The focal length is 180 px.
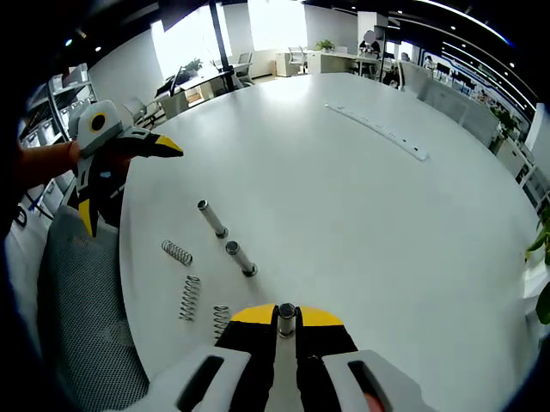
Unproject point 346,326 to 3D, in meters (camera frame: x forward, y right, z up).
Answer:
(0.147, 0.062, -0.103)

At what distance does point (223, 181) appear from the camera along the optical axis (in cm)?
27.6

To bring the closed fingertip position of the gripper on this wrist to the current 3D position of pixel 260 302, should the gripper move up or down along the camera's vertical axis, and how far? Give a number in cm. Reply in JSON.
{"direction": "down", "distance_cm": 2.2}

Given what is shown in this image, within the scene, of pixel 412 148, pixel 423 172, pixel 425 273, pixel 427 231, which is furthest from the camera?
pixel 412 148

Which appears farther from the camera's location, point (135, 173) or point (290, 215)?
point (135, 173)

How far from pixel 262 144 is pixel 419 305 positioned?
14.02 inches

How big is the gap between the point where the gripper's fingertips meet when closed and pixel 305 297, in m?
0.05

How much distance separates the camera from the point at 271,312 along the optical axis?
0.09 meters

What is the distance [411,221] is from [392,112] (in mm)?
428

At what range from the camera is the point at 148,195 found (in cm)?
28.4

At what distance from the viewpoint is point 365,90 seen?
0.55 m

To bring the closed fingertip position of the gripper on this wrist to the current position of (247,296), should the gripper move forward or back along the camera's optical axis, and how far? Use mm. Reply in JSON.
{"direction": "forward", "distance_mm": 49}

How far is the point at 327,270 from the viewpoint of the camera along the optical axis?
18.3cm

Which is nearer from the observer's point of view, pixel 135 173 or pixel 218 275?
pixel 218 275

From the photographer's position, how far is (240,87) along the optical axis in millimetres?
1555

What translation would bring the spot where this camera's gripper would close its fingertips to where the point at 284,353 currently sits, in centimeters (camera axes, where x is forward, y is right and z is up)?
(1.3, -0.3, -6.4)

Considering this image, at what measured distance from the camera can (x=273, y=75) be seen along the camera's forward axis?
3.54 meters

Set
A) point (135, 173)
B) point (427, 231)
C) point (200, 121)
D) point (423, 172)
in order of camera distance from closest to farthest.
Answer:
point (427, 231) < point (423, 172) < point (135, 173) < point (200, 121)

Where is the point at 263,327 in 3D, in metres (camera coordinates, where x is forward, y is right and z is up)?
(0.081, -0.010, -0.055)

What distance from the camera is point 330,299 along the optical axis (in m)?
0.17

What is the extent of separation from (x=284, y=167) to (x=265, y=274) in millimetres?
170

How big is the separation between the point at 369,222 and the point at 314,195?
0.265ft

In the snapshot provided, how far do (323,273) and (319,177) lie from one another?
144mm

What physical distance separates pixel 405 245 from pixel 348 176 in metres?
0.13

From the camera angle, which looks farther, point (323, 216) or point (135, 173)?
point (135, 173)

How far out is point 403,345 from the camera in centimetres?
12.3

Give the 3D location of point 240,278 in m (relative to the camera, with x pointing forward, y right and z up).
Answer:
(0.186, -0.046, -0.063)
